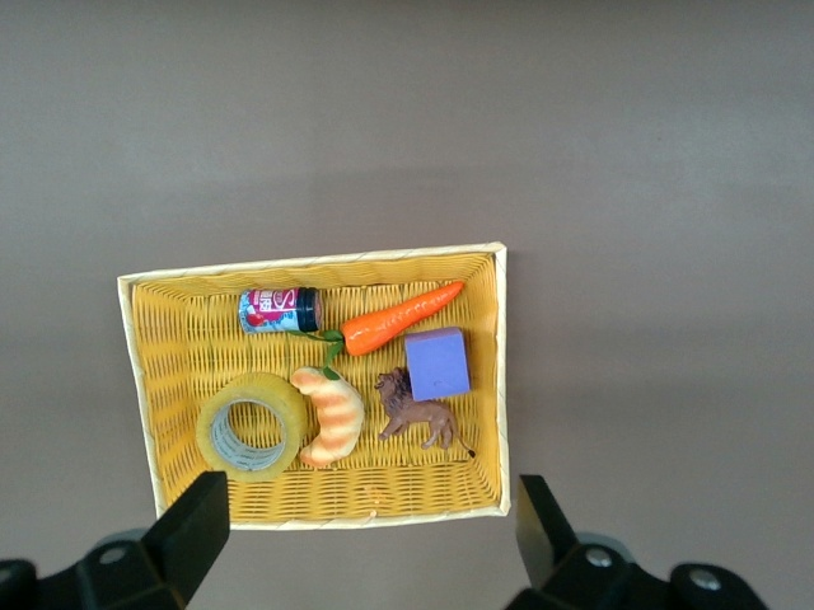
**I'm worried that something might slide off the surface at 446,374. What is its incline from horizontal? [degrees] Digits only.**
2

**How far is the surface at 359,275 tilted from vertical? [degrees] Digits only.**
25

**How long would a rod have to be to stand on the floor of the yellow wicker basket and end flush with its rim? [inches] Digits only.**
2.5

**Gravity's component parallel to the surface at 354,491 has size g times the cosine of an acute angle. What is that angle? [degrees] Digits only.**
29

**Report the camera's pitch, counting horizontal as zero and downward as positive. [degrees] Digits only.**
82

